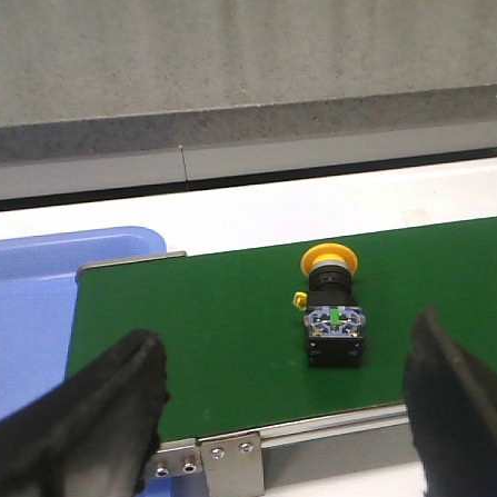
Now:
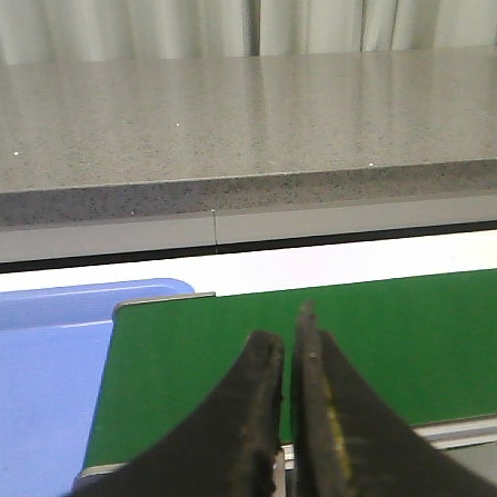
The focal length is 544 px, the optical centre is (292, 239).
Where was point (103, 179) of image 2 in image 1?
[56, 113]
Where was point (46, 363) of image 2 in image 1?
[10, 321]
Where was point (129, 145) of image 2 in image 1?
[83, 67]
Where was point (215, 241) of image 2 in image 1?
[185, 177]
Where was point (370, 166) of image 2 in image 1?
[351, 95]
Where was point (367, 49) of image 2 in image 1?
out of view
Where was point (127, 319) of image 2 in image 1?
[92, 284]
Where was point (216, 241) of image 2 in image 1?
[186, 177]
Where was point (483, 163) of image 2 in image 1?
[471, 90]
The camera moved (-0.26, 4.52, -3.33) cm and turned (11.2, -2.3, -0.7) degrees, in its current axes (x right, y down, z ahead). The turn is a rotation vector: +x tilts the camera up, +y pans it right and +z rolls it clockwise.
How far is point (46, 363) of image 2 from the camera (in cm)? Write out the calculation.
Match in image 1: (10, 321)
Lens distortion: small
With the camera's turn undone = (10, 321) rotated by (-11.2, 2.3, 0.7) degrees = (22, 428)
Shift in y = 428 - 363 = 65 px
Pixels from centre = 428 - 239 = 189 px
Depth = (focal length * move down - pixels from centre * move ahead) / shift = (544 * 4.52 - 189 * (-3.33)) / 65 = (2458.88 - (-629.37)) / 65 = 3088.25 / 65 = 47.5 cm
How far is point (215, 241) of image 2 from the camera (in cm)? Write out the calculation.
Match in image 1: (185, 177)
Lens distortion: small
With the camera's turn undone = (185, 177) rotated by (-11.2, 2.3, 0.7) degrees = (208, 283)
Shift in y = 283 - 241 = 42 px
Pixels from centre = 283 - 239 = 44 px
Depth = (focal length * move down - pixels from centre * move ahead) / shift = (544 * 4.52 - 44 * (-3.33)) / 42 = (2458.88 - (-146.52)) / 42 = 2605.4 / 42 = 62.0 cm
